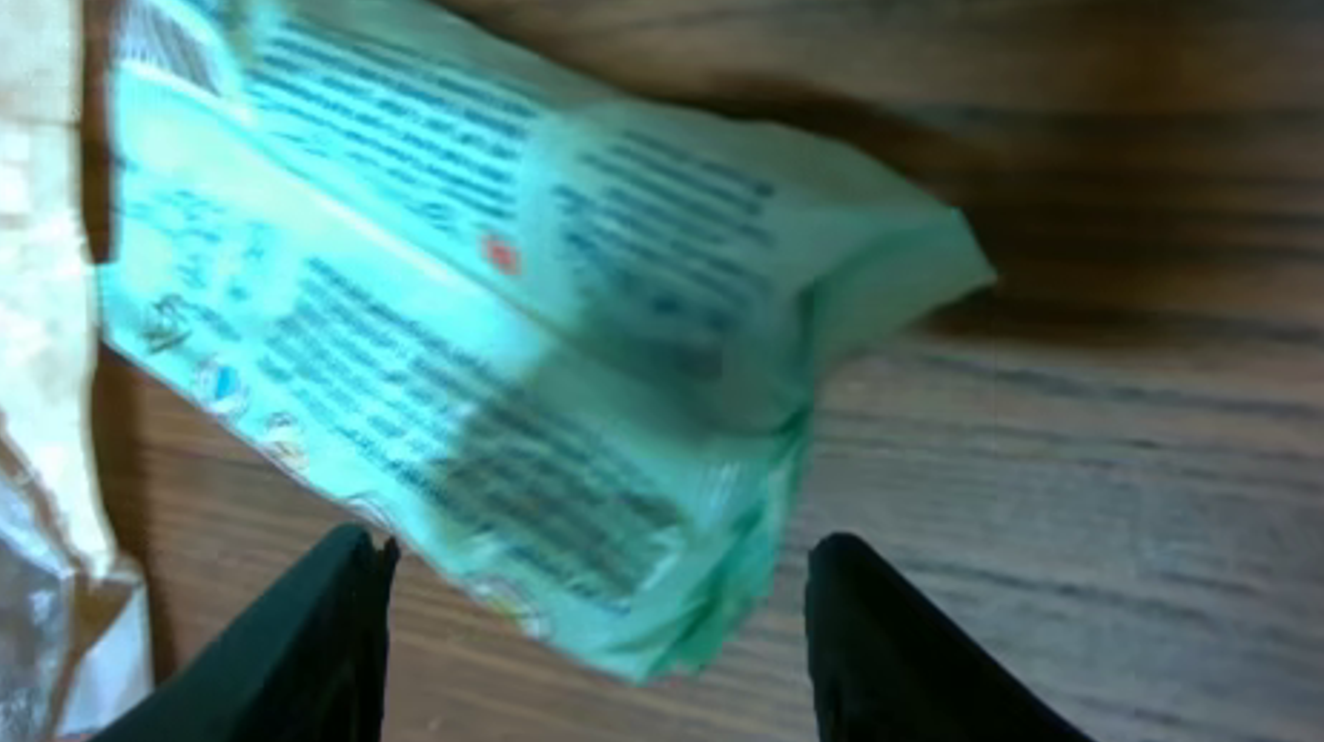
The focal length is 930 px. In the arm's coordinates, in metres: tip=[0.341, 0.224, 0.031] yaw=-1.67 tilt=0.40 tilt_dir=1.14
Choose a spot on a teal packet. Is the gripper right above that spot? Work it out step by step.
Teal packet: pixel (500, 282)
Where the gripper would land: (729, 407)
Error right in the image ≈ -0.020 m
Error up in the image ≈ 0.025 m
Image right, in the arm's axes = (cos(yaw), sin(yaw)) = (cos(-1.67), sin(-1.67)) = (-0.099, -0.995)
Image up, in the arm's axes = (-sin(yaw), cos(yaw)) = (0.995, -0.099)
Move = error right × image right + error up × image up = -0.020 × (-0.099, -0.995) + 0.025 × (0.995, -0.099) = (0.027, 0.017) m
Target = tip + move = (0.341, 0.224) + (0.027, 0.017) = (0.368, 0.241) m
Distance to move = √(0.027² + 0.017²) = 0.032 m
Lined up (within 0.02 m)? 0.032 ≥ 0.02, so no
